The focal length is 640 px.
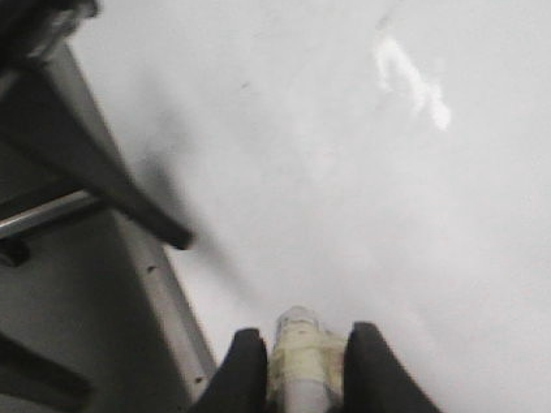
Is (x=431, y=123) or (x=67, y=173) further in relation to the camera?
(x=431, y=123)

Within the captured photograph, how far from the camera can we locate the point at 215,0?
1.056 ft

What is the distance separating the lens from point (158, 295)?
12.33 inches

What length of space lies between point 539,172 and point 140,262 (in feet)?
0.662

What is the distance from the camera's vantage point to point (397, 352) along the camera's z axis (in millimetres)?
231

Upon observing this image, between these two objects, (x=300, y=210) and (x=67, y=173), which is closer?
(x=67, y=173)

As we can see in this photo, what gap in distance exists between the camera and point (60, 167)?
0.660 feet

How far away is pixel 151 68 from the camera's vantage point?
1.142ft

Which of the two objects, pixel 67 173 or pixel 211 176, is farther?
pixel 211 176

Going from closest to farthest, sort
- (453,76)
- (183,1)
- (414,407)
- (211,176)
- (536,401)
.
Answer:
(414,407) → (536,401) → (453,76) → (211,176) → (183,1)

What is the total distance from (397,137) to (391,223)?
3.3 centimetres

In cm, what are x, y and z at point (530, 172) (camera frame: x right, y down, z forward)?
(8.3, -1.1, 20.5)

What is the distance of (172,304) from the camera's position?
1.008 feet

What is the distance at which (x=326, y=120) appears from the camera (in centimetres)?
26.4

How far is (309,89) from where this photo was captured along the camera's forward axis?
0.892 ft

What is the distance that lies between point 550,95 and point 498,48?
2.6 centimetres

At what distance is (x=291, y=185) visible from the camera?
27.1cm

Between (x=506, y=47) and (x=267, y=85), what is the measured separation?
0.111 m

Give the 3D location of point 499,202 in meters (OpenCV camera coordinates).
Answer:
(0.075, -0.001, 0.211)

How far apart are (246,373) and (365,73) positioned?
182 millimetres

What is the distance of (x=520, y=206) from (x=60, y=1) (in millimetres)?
163

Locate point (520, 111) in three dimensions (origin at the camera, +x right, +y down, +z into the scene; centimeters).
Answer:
(8.2, -3.2, 20.9)

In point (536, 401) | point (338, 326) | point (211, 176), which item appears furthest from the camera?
point (211, 176)
